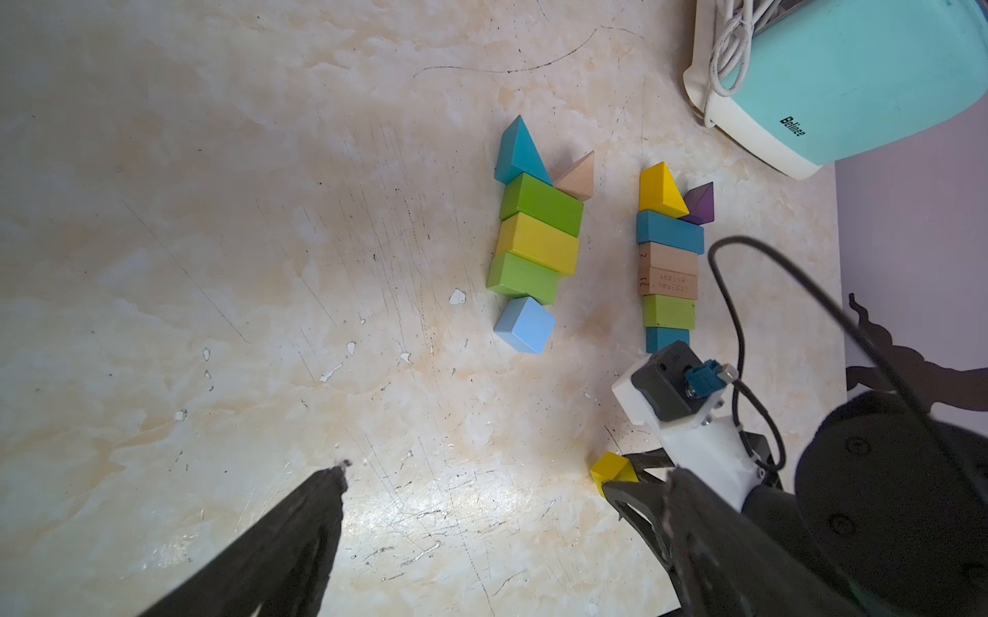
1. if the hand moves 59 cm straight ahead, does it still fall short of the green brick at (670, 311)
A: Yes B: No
B
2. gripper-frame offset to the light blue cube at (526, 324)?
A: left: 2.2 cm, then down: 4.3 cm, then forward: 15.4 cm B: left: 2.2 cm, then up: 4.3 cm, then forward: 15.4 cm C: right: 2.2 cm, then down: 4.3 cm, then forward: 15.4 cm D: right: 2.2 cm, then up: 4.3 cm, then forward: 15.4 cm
C
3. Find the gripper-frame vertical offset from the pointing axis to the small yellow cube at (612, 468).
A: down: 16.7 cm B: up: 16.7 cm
A
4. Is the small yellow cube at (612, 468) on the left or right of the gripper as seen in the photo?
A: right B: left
A
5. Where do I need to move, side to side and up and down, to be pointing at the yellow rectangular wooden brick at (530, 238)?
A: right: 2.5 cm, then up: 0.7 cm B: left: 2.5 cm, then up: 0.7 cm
A
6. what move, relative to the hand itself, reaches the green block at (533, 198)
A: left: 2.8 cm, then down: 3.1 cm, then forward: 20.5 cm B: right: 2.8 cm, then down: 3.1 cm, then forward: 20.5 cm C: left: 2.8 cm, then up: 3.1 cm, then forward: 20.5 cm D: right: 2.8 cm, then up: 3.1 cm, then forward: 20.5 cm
D
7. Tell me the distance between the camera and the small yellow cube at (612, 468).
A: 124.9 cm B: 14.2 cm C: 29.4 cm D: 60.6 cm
C
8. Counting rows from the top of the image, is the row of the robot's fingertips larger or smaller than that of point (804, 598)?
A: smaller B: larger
A
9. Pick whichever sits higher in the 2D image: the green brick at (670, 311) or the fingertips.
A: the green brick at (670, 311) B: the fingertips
A
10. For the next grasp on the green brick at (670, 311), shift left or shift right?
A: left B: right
B
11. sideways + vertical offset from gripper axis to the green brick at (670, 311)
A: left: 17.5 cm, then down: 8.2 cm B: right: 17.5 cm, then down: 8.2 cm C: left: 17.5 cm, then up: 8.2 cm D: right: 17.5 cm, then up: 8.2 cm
B
